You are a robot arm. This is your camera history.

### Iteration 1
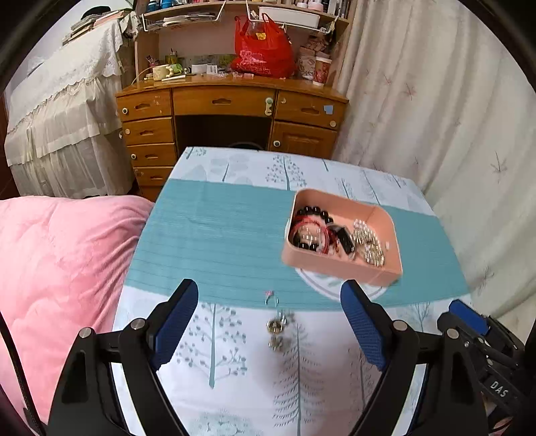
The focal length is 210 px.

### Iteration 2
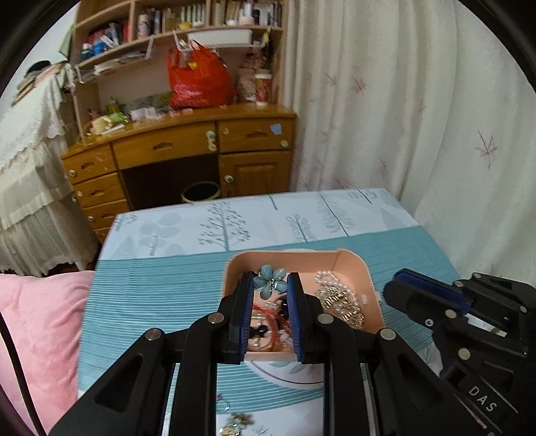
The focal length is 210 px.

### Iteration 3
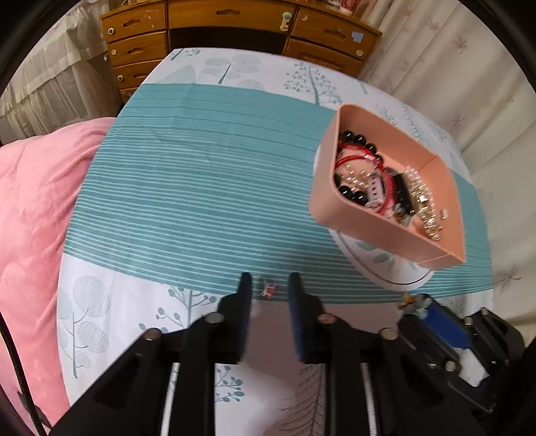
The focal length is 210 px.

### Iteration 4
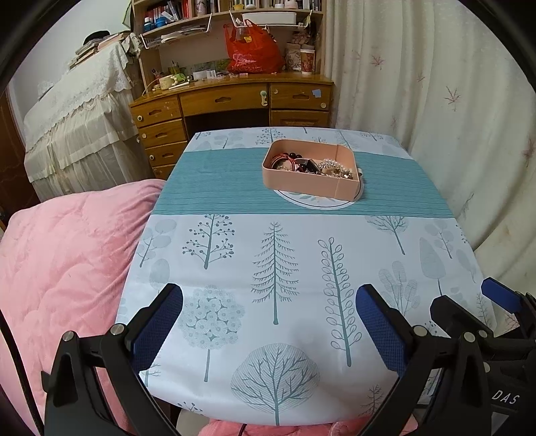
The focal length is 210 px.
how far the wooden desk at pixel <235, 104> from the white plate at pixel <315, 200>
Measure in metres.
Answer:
~0.897 m
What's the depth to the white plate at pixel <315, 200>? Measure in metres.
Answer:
~0.368 m
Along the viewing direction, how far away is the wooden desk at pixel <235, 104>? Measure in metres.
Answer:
~0.966 m
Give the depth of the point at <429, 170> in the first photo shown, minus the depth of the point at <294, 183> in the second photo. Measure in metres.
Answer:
-0.560 m
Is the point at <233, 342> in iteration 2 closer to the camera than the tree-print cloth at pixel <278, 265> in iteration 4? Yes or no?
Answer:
Yes
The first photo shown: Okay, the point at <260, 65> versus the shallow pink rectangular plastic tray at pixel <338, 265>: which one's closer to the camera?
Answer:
The shallow pink rectangular plastic tray at pixel <338, 265>
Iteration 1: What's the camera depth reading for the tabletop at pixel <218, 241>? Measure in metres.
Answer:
~0.301 m
